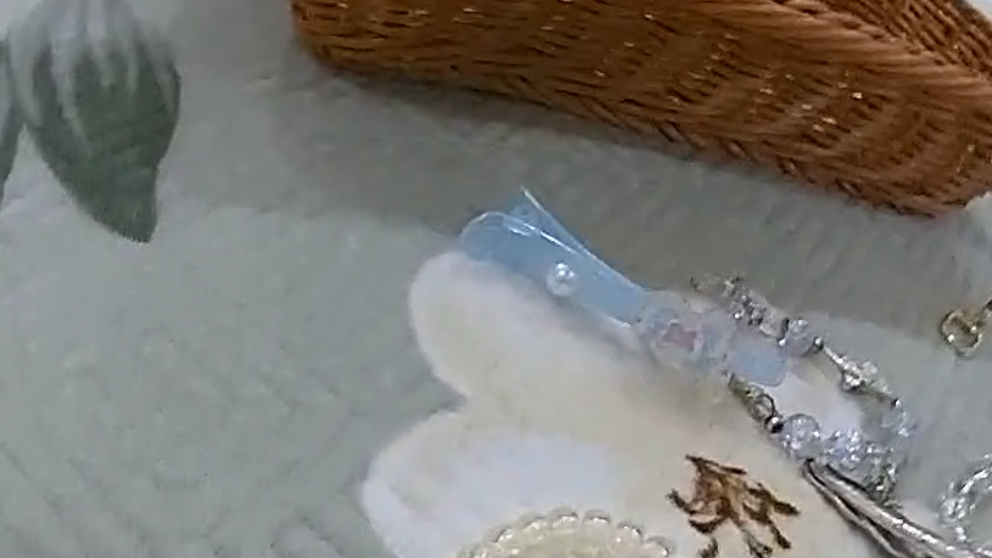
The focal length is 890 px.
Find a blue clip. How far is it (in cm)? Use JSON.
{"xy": [698, 339], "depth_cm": 19.9}
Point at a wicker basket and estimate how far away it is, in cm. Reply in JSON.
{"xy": [841, 68], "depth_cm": 21.6}
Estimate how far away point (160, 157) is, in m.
0.197
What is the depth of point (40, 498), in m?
0.131
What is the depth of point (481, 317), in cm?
18.5
